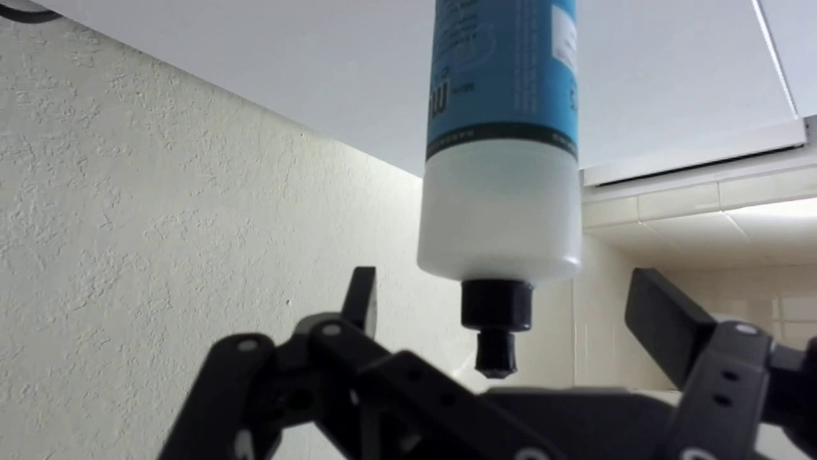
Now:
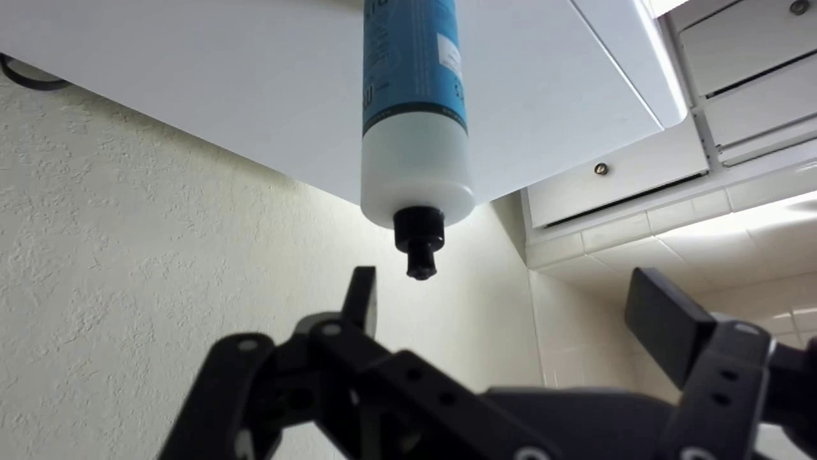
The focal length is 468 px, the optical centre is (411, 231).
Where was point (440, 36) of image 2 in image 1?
[556, 9]
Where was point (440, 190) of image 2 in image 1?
[532, 262]
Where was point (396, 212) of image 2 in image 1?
[468, 280]
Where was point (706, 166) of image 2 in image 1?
[803, 138]
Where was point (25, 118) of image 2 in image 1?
[21, 47]
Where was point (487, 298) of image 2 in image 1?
hidden
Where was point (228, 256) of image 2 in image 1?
[253, 214]
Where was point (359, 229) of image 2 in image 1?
[397, 187]
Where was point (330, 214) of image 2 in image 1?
[367, 166]
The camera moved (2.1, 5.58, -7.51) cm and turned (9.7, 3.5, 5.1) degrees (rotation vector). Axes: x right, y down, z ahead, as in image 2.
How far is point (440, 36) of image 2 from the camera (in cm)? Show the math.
In image 1: (556, 9)
Lens distortion: small
Corrected for the turn = (556, 9) rotated by (-9.7, -3.5, -5.1) degrees = (502, 93)
Parallax in x = 502 - 440 = 62 px
Pixels from centre = 502 - 411 = 91 px
Depth = (focal length * move right - pixels from centre * move ahead) / parallax = (468 * 2.1 - 91 * (-7.51)) / 62 = (982.8 - (-683.41)) / 62 = 1666.21 / 62 = 26.9 cm
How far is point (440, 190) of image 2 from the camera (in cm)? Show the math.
In image 1: (532, 262)
Lens distortion: small
Corrected for the turn = (532, 262) rotated by (-9.7, -3.5, -5.1) degrees = (510, 332)
Parallax in y = 332 - 190 = 142 px
Pixels from centre = 332 - 231 = 101 px
Depth = (focal length * move down - pixels from centre * move ahead) / parallax = (468 * 5.58 - 101 * (-7.51)) / 142 = (2611.44 - (-758.51)) / 142 = 3369.95 / 142 = 23.7 cm
